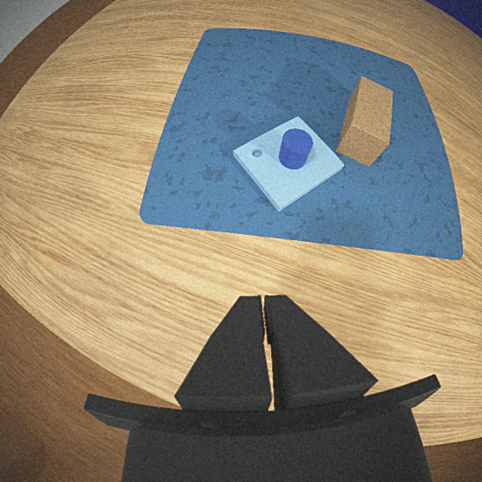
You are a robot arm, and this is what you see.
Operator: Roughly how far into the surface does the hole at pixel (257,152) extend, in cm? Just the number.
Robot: 0.6
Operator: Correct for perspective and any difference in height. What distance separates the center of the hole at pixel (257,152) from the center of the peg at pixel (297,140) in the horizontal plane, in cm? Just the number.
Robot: 2.8
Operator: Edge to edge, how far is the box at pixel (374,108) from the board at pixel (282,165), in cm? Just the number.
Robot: 0.9
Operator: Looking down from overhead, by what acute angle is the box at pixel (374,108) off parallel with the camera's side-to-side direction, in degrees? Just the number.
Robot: 67
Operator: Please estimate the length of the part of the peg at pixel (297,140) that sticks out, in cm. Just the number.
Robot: 2.4
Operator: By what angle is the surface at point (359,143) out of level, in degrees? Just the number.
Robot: 90
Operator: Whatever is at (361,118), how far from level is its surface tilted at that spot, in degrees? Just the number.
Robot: 0
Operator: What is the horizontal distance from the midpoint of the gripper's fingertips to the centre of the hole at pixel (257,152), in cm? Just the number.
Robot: 11.2
